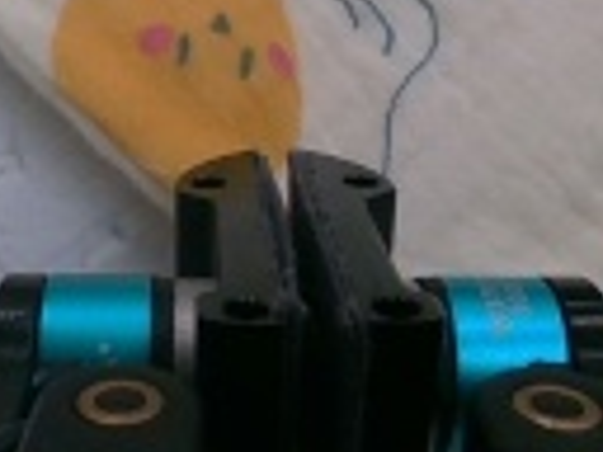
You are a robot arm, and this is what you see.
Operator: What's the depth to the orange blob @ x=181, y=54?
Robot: about 0.128 metres
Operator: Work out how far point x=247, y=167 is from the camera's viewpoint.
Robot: about 0.099 metres
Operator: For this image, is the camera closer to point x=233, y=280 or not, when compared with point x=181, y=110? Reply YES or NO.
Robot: YES
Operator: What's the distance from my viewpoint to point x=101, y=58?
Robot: about 0.125 metres
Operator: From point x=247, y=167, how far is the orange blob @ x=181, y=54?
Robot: about 0.035 metres
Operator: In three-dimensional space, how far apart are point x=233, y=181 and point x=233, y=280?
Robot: about 0.017 metres
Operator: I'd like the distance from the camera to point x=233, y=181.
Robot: about 0.096 metres
